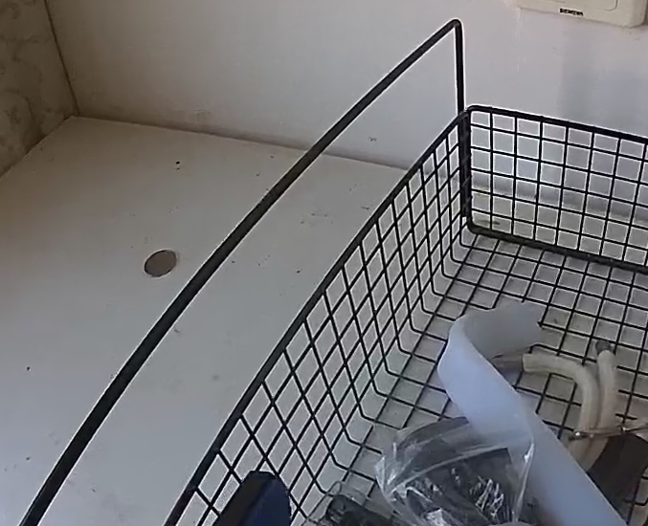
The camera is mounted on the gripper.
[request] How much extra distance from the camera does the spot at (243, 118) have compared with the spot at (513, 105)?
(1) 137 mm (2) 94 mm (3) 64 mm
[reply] (1)
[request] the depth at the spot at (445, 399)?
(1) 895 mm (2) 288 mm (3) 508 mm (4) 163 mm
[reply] (2)
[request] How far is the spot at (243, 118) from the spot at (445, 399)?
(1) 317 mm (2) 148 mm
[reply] (1)
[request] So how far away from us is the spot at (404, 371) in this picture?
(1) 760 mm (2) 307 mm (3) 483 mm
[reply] (2)
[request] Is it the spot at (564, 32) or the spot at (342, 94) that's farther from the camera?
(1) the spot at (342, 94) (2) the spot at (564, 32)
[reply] (1)
